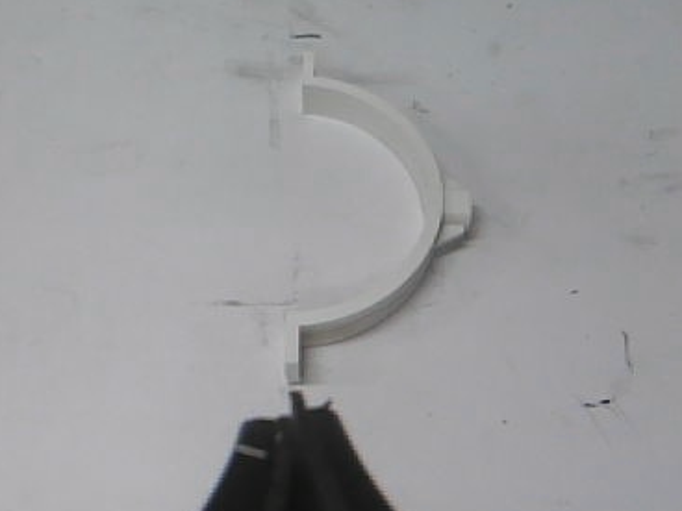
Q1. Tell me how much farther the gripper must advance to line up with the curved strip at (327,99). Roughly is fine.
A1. 30 centimeters

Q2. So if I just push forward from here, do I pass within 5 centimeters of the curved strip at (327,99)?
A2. yep

